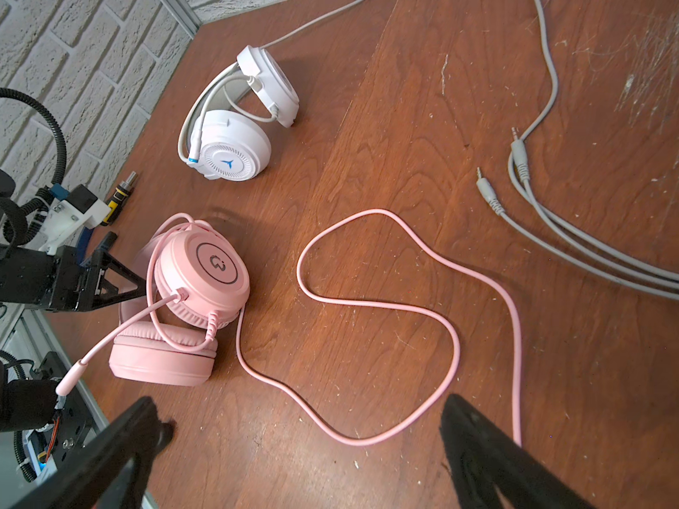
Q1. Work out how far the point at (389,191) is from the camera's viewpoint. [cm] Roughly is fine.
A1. 30 centimeters.

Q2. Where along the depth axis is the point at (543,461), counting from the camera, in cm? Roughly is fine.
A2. 20 centimeters.

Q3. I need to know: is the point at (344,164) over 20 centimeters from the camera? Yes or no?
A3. Yes.

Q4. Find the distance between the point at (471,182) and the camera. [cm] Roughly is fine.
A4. 28 centimeters.

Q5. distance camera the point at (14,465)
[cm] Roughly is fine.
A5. 39 centimeters.

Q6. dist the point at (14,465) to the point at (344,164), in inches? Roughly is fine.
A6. 26 inches.

